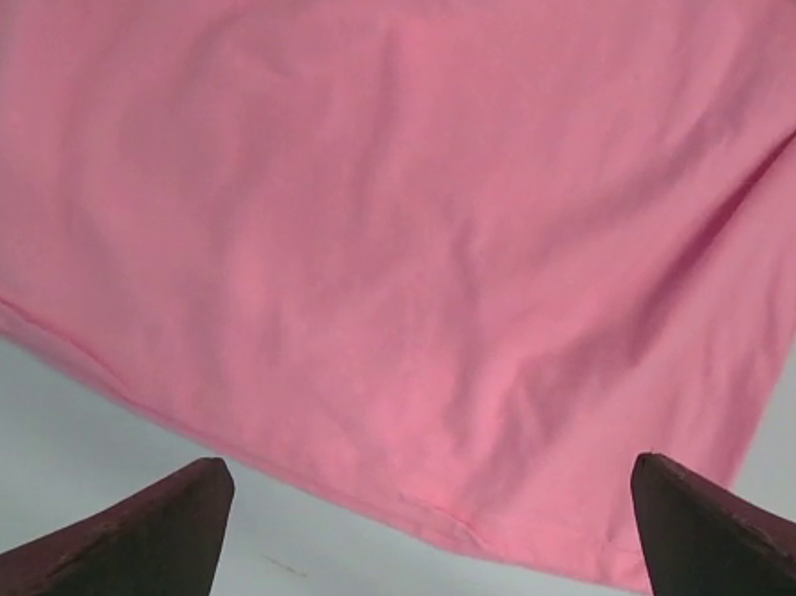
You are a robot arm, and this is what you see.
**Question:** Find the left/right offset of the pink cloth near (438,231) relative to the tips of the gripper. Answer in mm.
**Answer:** Right: 4mm.

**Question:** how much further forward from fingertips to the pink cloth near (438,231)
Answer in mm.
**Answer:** 146mm.

